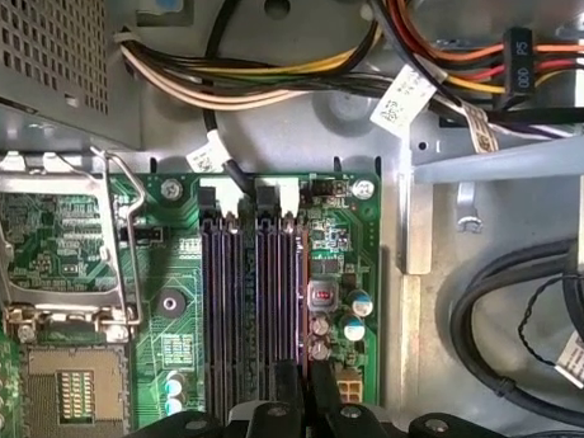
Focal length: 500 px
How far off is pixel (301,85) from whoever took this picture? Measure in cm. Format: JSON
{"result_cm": 18.7}
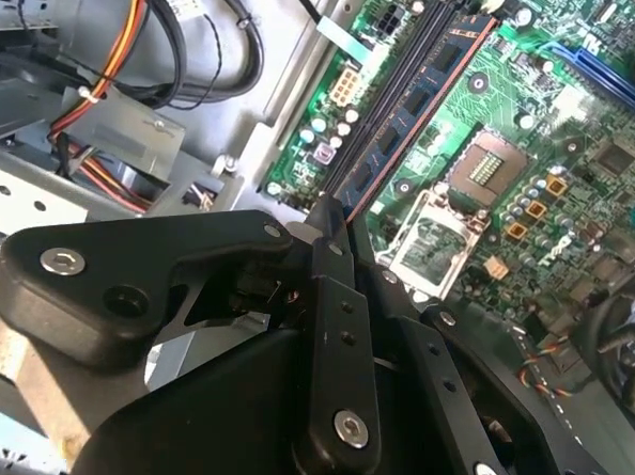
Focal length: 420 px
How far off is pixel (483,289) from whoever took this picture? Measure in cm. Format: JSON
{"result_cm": 31.1}
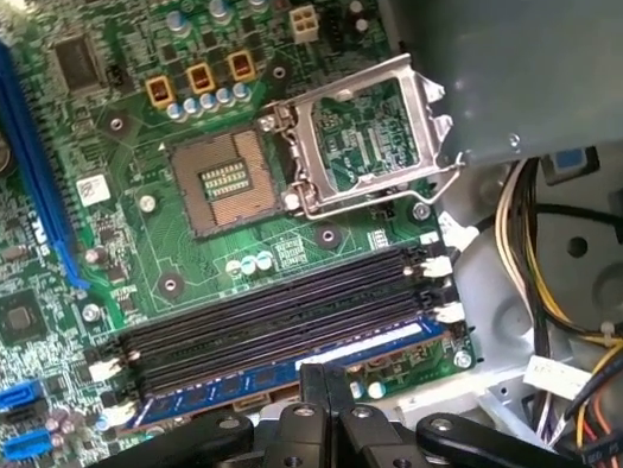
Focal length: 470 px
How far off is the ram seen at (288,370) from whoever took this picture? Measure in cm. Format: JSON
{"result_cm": 19.5}
